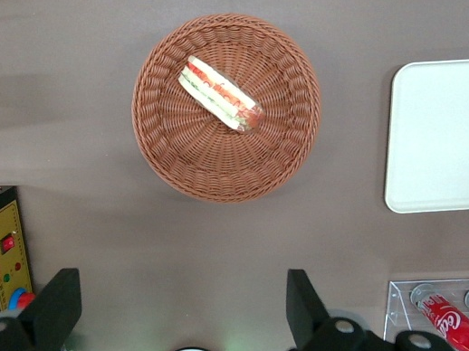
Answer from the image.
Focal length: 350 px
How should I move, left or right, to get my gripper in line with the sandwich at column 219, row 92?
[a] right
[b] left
[a]
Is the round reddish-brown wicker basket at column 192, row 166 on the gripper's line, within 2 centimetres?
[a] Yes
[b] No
[b]
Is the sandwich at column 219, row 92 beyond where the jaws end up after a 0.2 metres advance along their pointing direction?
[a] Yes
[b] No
[a]
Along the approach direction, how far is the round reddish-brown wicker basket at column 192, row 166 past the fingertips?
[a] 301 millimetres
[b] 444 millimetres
[b]
